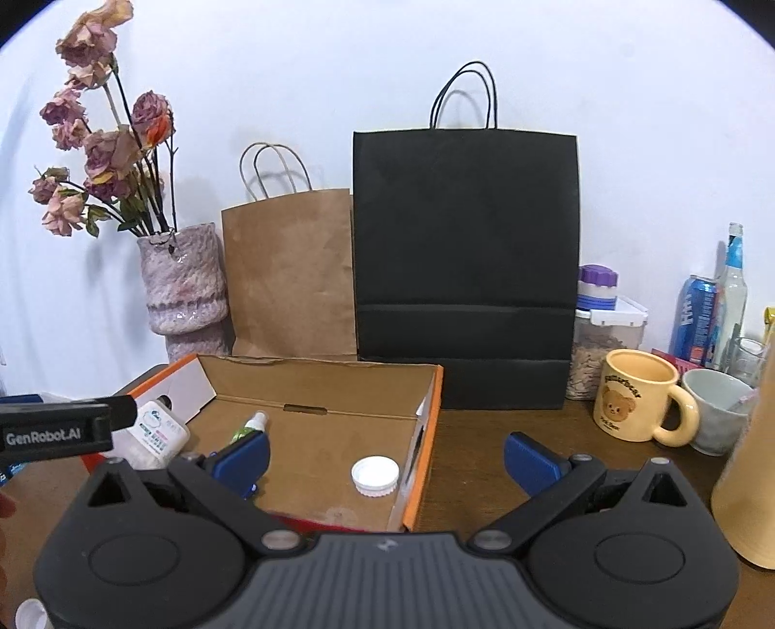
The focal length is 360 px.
[request] Camera-wise, the white round cap seen at (375, 474) or the box seen at (332, 413), which is closer?
[reply] white round cap
[request] Tell me if the white round cap seen at (375, 474) is wider than 2.5 cm. Reply YES or NO.
[reply] YES
[request] Quick one: depth of the black paper bag seen at (466, 219)? (Unit: cm)
[reply] 36.7
[request] Give me the depth of the yellow mug seen at (639, 385). (Unit: cm)
[reply] 31.3
